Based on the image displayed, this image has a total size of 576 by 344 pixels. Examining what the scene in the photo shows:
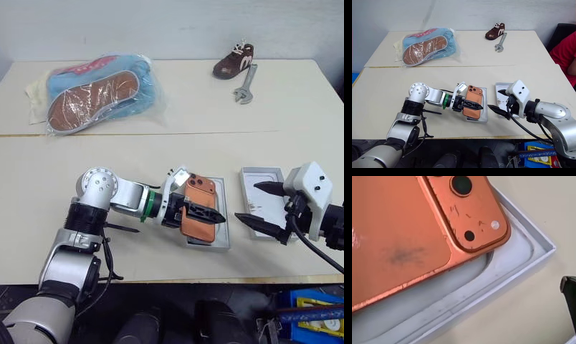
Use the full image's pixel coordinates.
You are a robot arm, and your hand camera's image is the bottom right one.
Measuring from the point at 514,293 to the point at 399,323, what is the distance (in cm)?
7.6

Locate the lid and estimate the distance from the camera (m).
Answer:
(414, 334), 0.187 m

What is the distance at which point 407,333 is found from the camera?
187 mm

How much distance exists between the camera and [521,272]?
0.219 metres

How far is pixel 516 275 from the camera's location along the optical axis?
8.54 inches

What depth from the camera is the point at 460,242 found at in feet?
0.626

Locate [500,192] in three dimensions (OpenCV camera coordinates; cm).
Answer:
(2.7, -5.0, 24.5)

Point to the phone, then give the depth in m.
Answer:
(372, 227), 0.174 m

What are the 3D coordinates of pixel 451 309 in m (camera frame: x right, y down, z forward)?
(-0.008, 0.031, 0.200)

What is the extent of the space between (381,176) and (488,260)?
0.291ft

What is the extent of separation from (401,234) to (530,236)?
9.8 centimetres

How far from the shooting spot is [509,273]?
0.217 metres

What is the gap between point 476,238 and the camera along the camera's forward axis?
0.196m

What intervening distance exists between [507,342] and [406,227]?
88 millimetres

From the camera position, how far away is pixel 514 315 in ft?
0.670

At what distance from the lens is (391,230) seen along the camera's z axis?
0.583 ft
